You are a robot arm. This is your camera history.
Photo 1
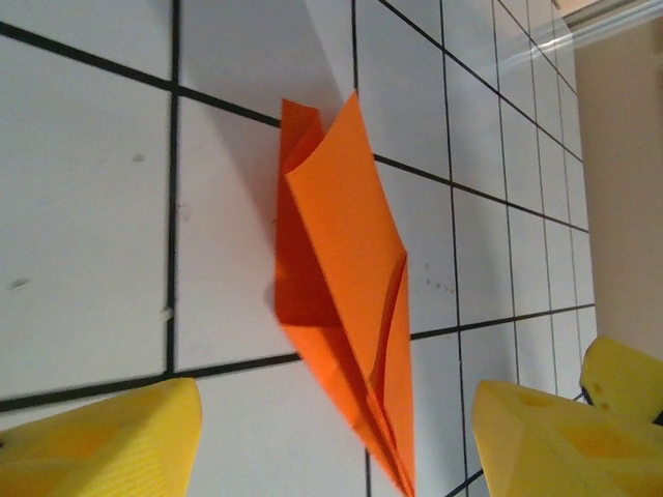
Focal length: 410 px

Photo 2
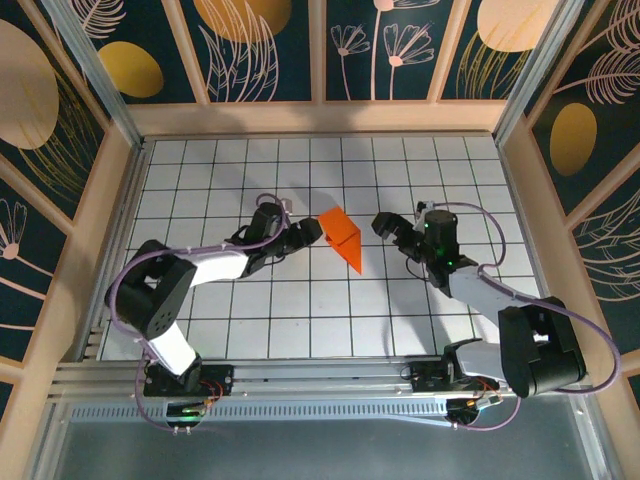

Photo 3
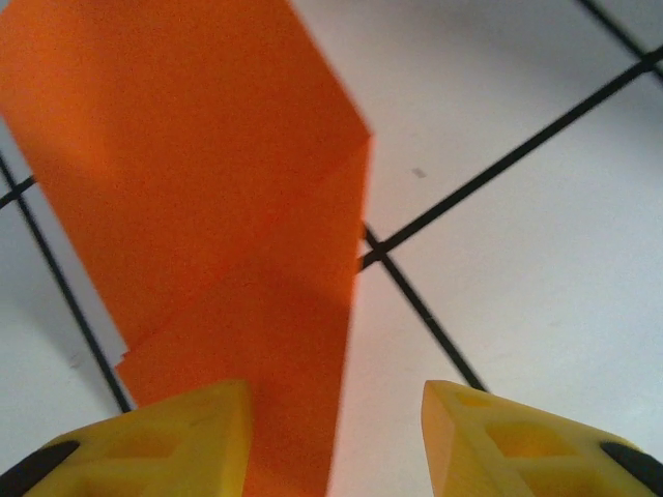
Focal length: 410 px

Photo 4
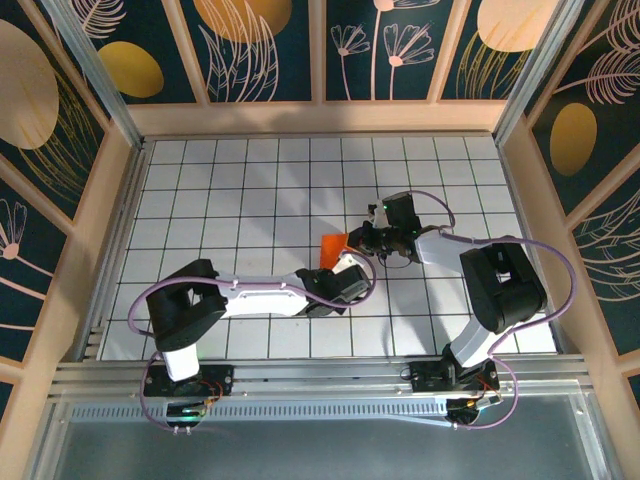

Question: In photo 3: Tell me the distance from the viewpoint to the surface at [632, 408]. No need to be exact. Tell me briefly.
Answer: The surface at [632, 408] sits about 4 in away.

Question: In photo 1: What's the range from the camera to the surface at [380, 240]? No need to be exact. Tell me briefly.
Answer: Its depth is about 8 in.

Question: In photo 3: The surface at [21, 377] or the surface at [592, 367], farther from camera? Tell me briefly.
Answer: I'd go with the surface at [21, 377].

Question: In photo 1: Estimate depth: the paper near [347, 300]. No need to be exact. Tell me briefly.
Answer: I'd say 6 in.

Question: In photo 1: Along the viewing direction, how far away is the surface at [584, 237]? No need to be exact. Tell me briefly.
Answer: Somewhere near 22 in.

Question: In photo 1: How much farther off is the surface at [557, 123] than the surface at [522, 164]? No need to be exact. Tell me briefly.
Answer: It's 4 in deeper.

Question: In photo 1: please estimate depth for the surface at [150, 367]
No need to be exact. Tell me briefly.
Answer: About 5 in from the camera.

